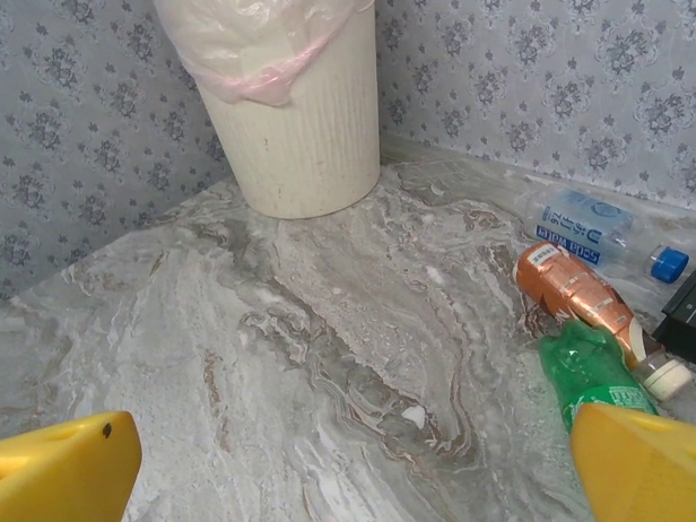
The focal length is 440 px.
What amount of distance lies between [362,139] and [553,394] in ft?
1.271

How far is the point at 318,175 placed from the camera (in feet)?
1.921

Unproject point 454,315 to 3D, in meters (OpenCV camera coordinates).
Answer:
(0.110, 0.057, 0.456)

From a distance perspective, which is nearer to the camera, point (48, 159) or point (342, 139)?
point (342, 139)

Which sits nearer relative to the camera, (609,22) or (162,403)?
(162,403)

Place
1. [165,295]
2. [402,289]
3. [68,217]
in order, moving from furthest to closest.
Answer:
[68,217]
[165,295]
[402,289]

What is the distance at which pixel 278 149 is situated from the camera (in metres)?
0.554

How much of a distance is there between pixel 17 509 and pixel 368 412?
343 mm

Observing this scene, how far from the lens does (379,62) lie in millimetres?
765

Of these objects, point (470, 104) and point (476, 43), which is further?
point (470, 104)

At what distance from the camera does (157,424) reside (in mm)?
407

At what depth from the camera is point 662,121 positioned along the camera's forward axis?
523mm

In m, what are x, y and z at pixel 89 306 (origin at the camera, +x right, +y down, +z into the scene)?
(-0.324, 0.058, 0.552)

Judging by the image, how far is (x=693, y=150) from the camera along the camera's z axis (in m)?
0.518

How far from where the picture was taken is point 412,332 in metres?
0.447

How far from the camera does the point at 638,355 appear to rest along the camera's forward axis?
0.351 m

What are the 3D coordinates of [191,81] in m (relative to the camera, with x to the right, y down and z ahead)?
(-0.256, -0.294, 0.721)

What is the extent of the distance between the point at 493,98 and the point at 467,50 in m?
0.080

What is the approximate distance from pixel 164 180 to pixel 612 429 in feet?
2.553

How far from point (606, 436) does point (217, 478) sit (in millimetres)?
350

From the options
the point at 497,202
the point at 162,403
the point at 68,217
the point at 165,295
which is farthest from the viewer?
the point at 68,217

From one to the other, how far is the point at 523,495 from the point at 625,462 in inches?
11.30

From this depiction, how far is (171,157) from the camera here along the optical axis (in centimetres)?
74.3
